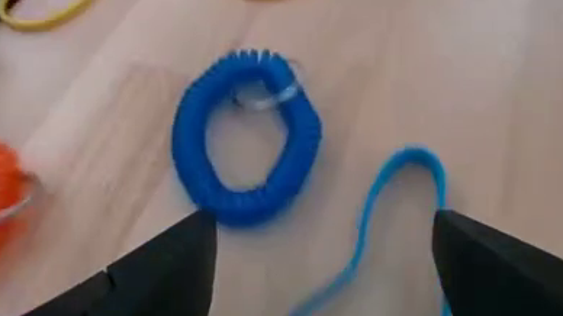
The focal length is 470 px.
Exercise: find the lateral displacement from the fingertips to the blue coil near (241,209). (in cm)
Answer: 2.3 cm to the left
Tell me the along-axis distance from the gripper's tips to the blue coil near (241,209). (in cm)
Answer: ~1.7 cm
